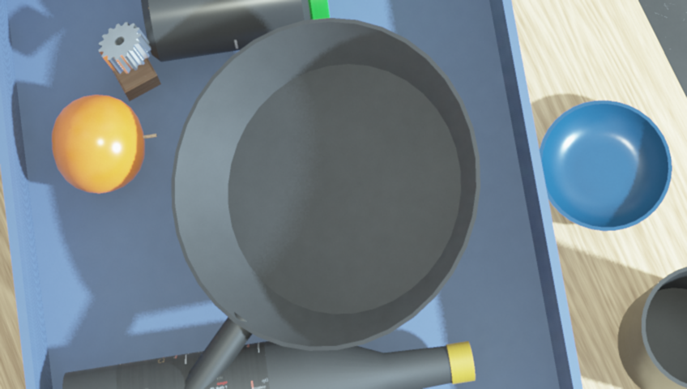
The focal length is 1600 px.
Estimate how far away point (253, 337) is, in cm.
124.3
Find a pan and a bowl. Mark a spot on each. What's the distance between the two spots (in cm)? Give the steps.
Pan: pixel (322, 188), depth ~ 119.1 cm
Bowl: pixel (605, 165), depth ~ 126.7 cm
Difference across the image ~ 22.4 cm
Depth difference = 126.7 - 119.1 = 7.6 cm
Straight-line distance = sqrt(difference across the image**2 + depth difference**2) = sqrt(22.4**2 + 7.6**2) = 23.7 cm
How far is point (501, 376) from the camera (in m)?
1.236
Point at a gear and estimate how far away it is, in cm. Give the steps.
Position in the image: (124, 48)
Edges: (110, 28), (137, 65)
Size in the image = sqrt((137 - 110)**2 + (65 - 28)**2) = 46 px
Actual size ~ 3.7 cm
Distance = focal length * actual size / size in the image = 1600 * 3.7 / 46 = 128.7 cm
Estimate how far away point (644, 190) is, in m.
1.259
